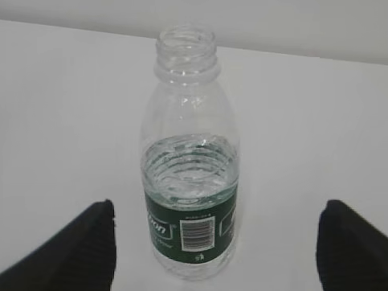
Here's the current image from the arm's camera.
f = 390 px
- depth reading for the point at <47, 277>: 7.9 centimeters
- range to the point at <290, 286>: 27.7 centimeters
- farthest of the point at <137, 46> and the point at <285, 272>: the point at <137, 46>
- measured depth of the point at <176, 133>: 21.6 centimeters
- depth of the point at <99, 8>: 59.6 centimeters
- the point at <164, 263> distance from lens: 27.7 centimeters
